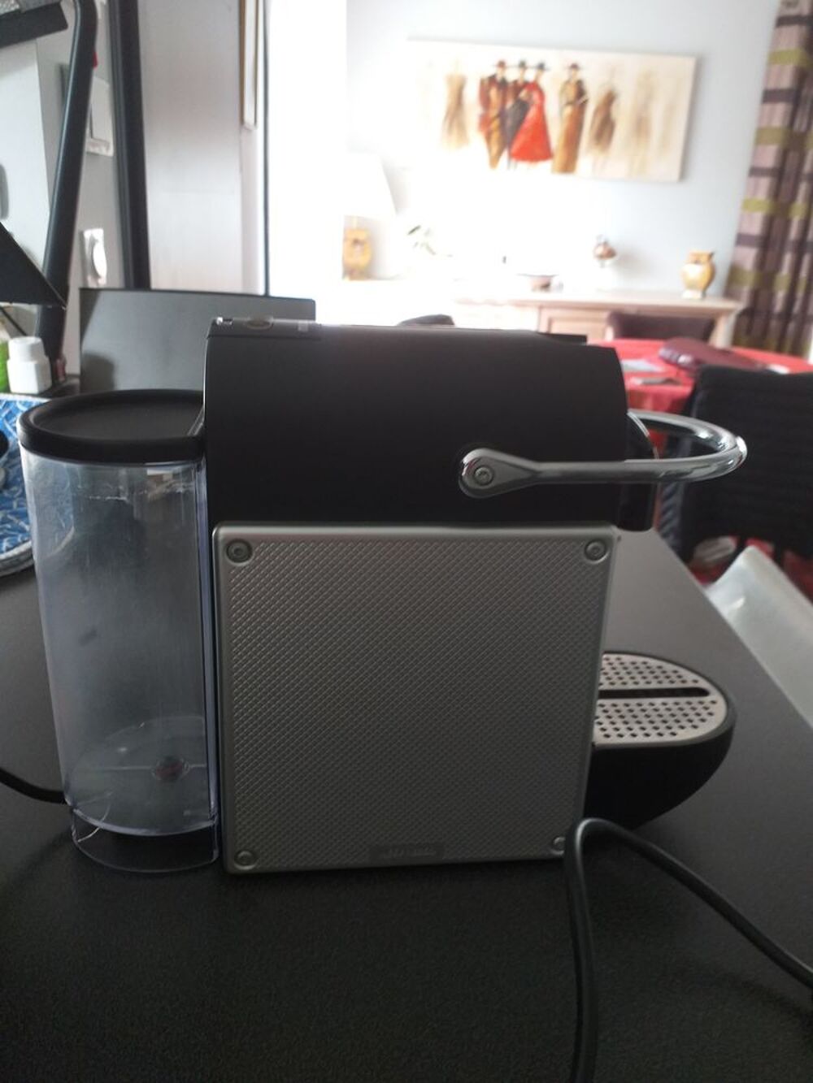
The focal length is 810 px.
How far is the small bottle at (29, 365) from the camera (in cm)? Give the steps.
Endpoints: (30, 336), (30, 395)
Real size: about 7.4 cm
Size in pixels = 395 - 336 = 59 px
Depth = focal length * real size / size in pixels = 810 * 7.4 / 59 = 101.6 cm
